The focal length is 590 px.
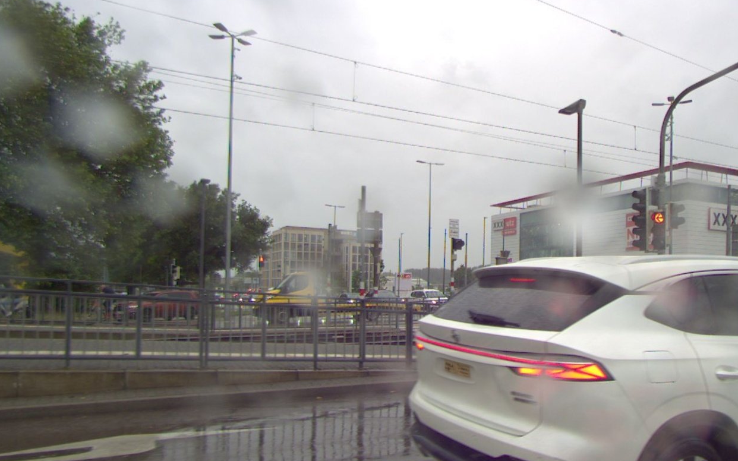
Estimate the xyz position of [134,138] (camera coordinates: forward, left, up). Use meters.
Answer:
(34.38, 12.52, 4.71)

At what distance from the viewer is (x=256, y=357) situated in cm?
775

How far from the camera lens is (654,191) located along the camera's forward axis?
12444 millimetres

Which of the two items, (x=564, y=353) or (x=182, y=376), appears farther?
(x=182, y=376)

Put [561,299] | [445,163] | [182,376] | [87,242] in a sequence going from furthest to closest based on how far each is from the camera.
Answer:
[87,242] > [445,163] > [182,376] > [561,299]

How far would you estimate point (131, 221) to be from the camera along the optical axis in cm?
3480

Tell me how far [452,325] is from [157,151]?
3454cm

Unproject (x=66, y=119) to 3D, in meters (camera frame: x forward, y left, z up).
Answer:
(40.58, 18.78, 6.59)

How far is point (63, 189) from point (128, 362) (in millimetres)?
27031

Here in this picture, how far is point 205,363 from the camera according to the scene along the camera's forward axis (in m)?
7.58

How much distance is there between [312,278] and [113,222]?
1411 centimetres

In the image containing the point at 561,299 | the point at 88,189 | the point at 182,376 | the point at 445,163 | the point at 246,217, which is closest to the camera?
the point at 561,299

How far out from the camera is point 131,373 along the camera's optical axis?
7.09m

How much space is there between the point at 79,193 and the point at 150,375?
94.3ft

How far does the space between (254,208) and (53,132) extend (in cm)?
2382

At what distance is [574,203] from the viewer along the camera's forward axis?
10208mm

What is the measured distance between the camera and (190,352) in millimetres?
8641

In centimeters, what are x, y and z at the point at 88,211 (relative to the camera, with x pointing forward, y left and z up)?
(3245, 1415, 83)

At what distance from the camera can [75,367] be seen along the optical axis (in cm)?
698

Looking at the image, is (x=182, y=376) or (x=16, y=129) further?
(x=16, y=129)

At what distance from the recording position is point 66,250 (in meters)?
35.7

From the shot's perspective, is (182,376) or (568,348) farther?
(182,376)

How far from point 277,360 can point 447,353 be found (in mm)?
5148
